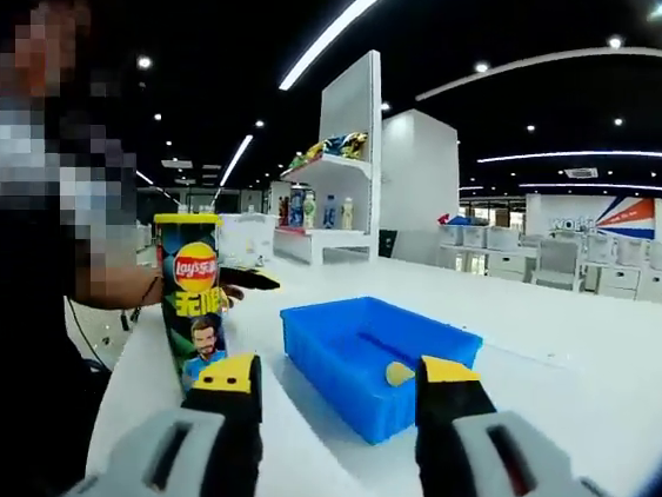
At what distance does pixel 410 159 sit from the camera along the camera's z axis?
2.825 m

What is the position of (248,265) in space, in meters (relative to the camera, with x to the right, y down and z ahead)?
(-0.368, 0.077, 1.070)

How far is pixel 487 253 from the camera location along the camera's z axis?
6.886 ft

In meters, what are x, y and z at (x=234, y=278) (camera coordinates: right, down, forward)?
(-0.163, 0.051, 0.397)

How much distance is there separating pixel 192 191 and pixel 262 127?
3016mm

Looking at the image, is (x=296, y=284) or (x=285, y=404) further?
(x=296, y=284)

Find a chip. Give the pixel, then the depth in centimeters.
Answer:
(398, 373), 27.1 centimeters

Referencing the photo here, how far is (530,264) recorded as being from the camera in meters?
1.730

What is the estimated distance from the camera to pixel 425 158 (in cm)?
289.4

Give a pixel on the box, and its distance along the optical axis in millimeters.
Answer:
(378, 363), 330 millimeters

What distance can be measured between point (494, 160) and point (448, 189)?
2.547 metres

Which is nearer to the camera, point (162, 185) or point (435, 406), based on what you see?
point (435, 406)

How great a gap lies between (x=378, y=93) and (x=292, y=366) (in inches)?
57.79

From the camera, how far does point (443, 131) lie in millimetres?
3114

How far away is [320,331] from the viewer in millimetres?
378

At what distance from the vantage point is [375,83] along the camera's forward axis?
48.69 inches

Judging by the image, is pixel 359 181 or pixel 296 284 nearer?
pixel 296 284

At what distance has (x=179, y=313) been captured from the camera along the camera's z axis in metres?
0.188

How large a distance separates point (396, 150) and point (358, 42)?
149.1 cm
